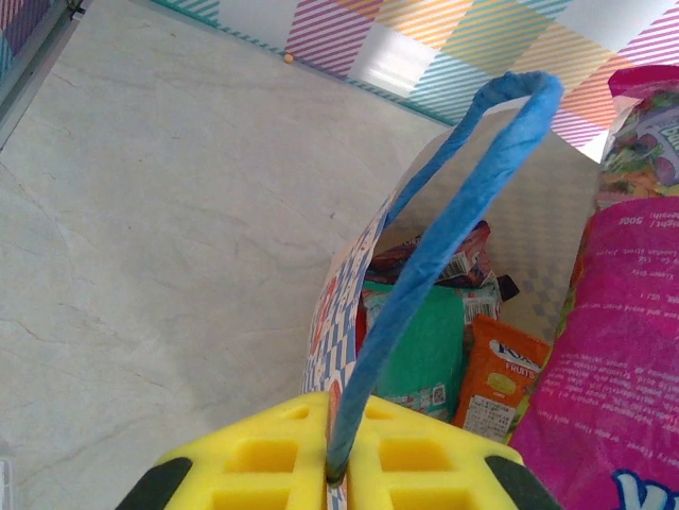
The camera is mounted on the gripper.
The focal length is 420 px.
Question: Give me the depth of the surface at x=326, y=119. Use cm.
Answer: Roughly 50.9 cm.

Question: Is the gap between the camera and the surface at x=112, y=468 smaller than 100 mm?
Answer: no

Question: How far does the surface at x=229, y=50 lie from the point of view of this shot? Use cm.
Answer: It's about 49.6 cm away.

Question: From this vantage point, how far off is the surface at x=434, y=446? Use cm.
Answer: The surface at x=434, y=446 sits about 6.9 cm away.

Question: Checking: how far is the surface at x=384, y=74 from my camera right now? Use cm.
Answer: About 54.4 cm.

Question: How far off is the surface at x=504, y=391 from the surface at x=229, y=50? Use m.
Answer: Around 0.468 m.

